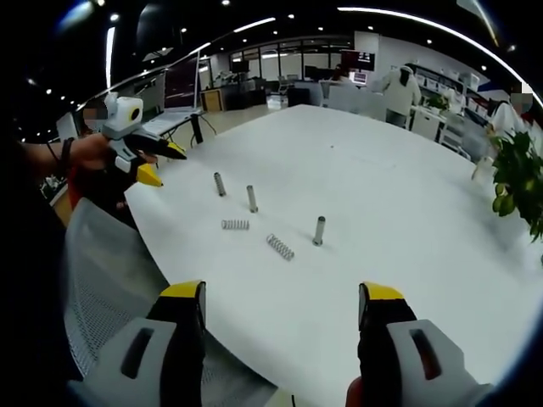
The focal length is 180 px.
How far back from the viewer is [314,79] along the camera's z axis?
13.713 feet

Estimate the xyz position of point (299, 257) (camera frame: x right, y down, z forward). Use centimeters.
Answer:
(3.4, 7.9, 27.5)

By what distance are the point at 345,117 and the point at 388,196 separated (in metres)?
0.710

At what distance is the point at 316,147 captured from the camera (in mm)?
559

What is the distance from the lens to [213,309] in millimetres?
214

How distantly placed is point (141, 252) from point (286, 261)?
30.9cm

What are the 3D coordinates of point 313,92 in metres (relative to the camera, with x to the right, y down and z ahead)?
(0.890, -2.917, 3.854)

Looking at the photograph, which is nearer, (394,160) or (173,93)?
(394,160)

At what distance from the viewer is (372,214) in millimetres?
329

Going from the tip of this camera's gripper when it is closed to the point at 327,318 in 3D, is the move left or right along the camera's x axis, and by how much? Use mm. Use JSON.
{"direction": "right", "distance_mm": 60}

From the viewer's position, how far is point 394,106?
1.787 meters

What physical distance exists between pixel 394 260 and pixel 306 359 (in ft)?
0.684

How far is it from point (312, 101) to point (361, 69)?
1.827 metres

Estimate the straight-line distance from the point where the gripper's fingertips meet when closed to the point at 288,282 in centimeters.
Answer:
12.8

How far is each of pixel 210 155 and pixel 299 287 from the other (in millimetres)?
518

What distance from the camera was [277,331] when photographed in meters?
0.191

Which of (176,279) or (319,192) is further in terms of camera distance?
(319,192)

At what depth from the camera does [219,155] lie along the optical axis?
1.852 ft

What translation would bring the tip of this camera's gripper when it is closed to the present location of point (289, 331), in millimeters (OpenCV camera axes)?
(10, 97, 65)

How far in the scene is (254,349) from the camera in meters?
0.172

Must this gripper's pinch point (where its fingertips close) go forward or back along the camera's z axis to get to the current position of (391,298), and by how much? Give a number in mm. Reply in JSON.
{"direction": "back", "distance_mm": 61}

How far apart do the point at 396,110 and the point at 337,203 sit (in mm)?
2477

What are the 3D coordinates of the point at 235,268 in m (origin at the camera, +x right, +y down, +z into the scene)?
(-0.067, 0.096, 0.264)

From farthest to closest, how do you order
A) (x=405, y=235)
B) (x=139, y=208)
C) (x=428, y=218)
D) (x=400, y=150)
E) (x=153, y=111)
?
1. (x=153, y=111)
2. (x=400, y=150)
3. (x=139, y=208)
4. (x=428, y=218)
5. (x=405, y=235)

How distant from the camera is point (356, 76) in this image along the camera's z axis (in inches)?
95.94

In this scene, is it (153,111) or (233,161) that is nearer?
(233,161)

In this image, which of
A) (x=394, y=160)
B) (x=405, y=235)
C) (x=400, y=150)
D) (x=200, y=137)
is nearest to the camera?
(x=405, y=235)
